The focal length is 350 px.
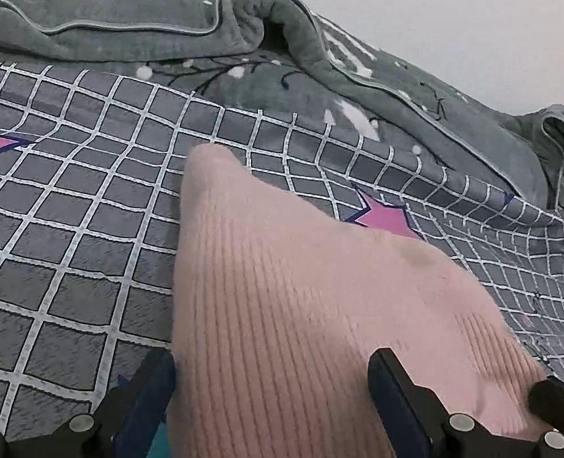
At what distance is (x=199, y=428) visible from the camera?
95 mm

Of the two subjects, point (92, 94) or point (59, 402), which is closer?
point (59, 402)

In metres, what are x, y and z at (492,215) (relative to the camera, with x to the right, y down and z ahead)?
(0.324, -0.029, 0.468)

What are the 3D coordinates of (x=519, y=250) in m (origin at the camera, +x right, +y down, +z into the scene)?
(0.413, 0.026, 0.506)

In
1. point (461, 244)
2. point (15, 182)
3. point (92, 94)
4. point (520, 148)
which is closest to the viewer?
point (15, 182)

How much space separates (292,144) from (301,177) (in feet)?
0.166

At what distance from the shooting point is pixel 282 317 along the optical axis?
0.437 ft

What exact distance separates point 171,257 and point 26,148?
0.178 meters

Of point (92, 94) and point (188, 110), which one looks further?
point (188, 110)

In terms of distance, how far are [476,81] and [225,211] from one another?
2.854 ft

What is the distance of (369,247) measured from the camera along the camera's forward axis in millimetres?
233

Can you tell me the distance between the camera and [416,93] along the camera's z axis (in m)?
0.501

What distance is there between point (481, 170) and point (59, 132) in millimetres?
552

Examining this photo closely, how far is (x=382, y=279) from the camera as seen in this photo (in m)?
0.197

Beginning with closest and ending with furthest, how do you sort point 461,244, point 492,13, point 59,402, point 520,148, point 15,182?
point 59,402, point 15,182, point 461,244, point 520,148, point 492,13

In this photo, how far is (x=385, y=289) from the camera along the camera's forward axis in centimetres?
18.7

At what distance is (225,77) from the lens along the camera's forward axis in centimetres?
38.1

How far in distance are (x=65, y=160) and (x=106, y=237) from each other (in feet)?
0.343

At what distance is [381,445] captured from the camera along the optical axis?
0.097 meters

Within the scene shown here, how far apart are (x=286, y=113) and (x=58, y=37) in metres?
0.294

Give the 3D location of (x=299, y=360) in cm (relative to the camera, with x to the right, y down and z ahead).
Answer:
(0.7, 4.7, 12.0)

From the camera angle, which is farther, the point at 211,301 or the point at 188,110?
the point at 188,110

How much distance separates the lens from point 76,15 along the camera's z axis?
319 millimetres
